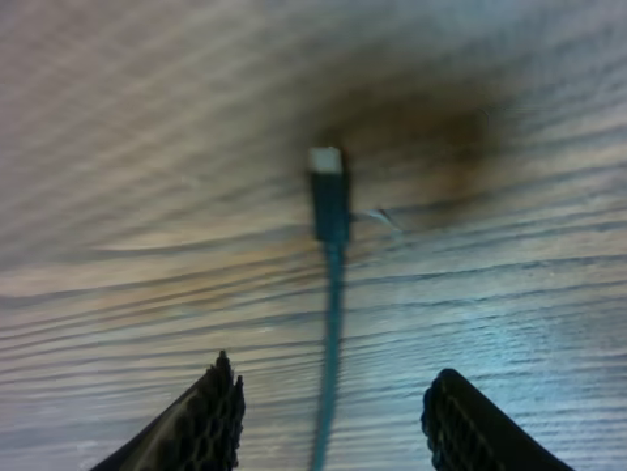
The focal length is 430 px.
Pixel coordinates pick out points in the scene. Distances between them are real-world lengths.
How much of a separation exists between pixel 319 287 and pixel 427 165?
0.170 feet

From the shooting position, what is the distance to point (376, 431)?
153 millimetres

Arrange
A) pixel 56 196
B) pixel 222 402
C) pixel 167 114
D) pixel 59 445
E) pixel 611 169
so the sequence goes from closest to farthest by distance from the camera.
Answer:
pixel 222 402, pixel 611 169, pixel 167 114, pixel 56 196, pixel 59 445

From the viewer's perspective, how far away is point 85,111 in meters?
0.137

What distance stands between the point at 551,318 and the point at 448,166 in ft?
0.186

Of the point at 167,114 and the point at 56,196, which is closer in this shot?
the point at 167,114

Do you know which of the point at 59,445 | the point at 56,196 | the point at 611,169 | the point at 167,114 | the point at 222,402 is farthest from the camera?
the point at 59,445

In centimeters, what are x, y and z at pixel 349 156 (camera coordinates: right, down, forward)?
(1.1, -2.3, 12.2)

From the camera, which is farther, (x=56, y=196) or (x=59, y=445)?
(x=59, y=445)

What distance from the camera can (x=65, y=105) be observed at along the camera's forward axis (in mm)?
138

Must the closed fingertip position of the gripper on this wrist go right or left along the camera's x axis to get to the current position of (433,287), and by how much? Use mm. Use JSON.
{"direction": "right", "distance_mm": 30}

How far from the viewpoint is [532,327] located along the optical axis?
126mm

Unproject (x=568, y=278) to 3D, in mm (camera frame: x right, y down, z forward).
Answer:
(74, 12, 118)

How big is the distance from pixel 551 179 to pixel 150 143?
0.119 metres

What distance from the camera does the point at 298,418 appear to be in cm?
15.9

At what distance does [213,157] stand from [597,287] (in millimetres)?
120

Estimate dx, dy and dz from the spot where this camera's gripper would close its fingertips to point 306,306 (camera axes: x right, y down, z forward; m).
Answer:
(-0.009, -0.011, 0.047)

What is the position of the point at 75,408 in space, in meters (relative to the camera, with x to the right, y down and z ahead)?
(-0.100, 0.073, 0.186)

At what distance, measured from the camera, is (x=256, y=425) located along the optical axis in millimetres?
165

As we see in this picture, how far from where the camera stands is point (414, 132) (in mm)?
115

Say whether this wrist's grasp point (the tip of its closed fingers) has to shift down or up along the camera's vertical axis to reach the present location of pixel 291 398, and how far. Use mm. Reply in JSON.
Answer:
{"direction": "down", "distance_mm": 25}

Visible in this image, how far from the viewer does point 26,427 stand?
0.197 m

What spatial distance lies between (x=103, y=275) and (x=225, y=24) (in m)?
0.097

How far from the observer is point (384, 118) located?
0.116 m

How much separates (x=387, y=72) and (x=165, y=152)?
0.072m

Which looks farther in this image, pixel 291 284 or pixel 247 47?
pixel 291 284

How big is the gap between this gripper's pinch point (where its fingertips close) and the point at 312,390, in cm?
6.3
